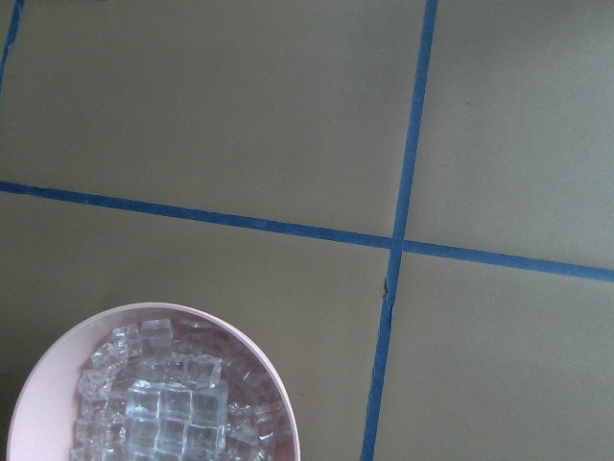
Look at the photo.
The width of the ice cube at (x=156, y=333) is 2.4 centimetres.
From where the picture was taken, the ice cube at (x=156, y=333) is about 34.9 centimetres away.
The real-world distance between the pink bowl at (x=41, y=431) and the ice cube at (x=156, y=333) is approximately 10.7 centimetres.
